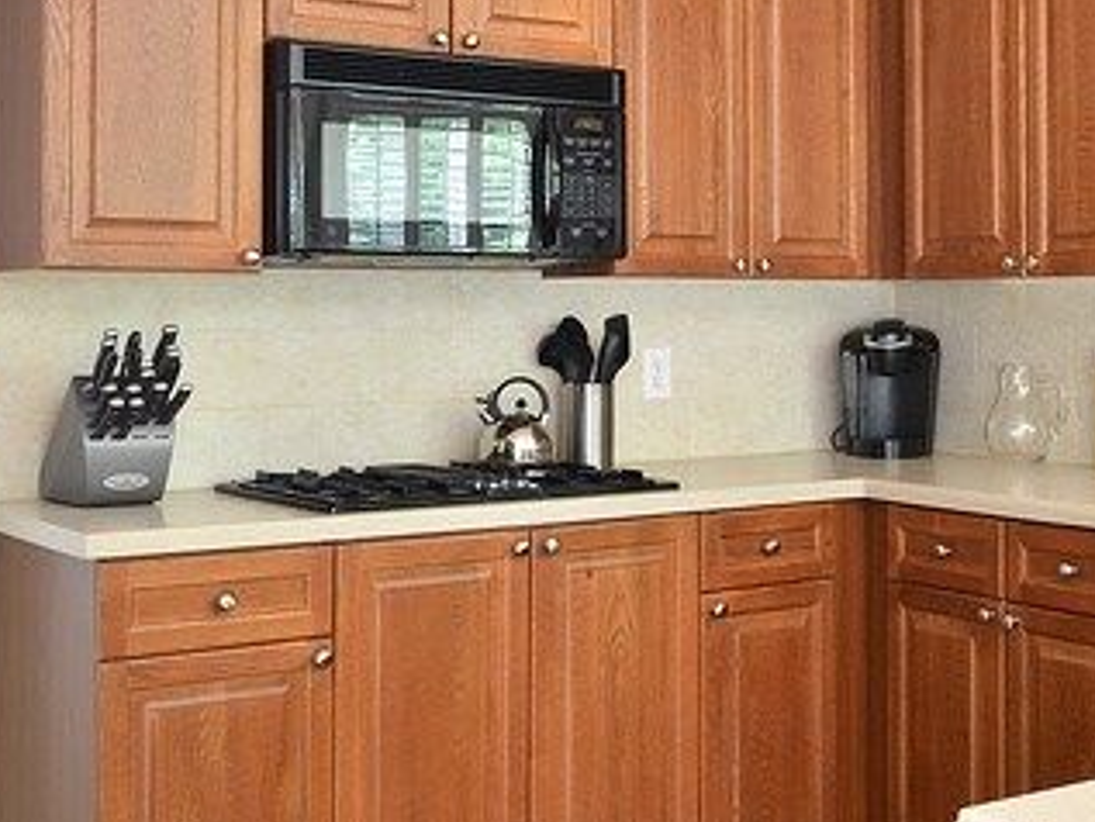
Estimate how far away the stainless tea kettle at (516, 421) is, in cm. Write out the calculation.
Edges: (516, 374), (516, 467)
Real size ≈ 19.4 cm
Size in the image = 467 - 374 = 93 px
Focal length ≈ 1900 px
Distance = focal length × real size / size in the image = 1900 × 19.4 / 93 = 396.3 cm
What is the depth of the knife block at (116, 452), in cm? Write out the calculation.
Edges: (43, 451), (174, 451)
Real size ≈ 22.7 cm
Size in the image = 174 - 43 = 131 px
Distance = focal length × real size / size in the image = 1900 × 22.7 / 131 = 329.2 cm
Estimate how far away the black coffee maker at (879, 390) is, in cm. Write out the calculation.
Edges: (886, 318), (886, 461)
Real size ≈ 33.8 cm
Size in the image = 461 - 318 = 143 px
Distance = focal length × real size / size in the image = 1900 × 33.8 / 143 = 449.1 cm
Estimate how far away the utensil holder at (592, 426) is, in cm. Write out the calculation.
Edges: (593, 379), (593, 472)
Real size ≈ 19.9 cm
Size in the image = 472 - 379 = 93 px
Distance = focal length × real size / size in the image = 1900 × 19.9 / 93 = 406.6 cm
